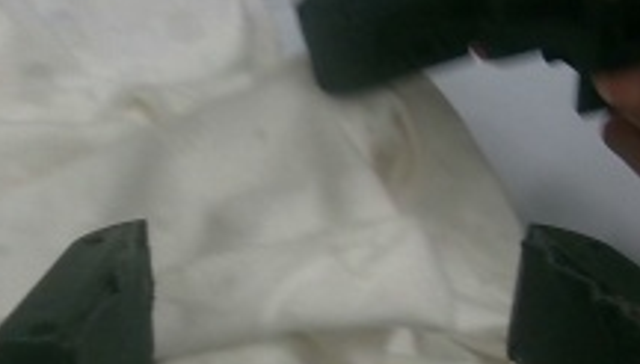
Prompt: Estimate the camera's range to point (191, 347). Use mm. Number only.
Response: 121

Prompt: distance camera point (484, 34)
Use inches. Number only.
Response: 6.4

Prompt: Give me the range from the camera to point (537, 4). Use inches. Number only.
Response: 5.8

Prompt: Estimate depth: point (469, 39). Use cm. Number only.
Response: 16.7

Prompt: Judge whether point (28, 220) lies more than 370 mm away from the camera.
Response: no

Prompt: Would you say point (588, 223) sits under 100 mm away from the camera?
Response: no

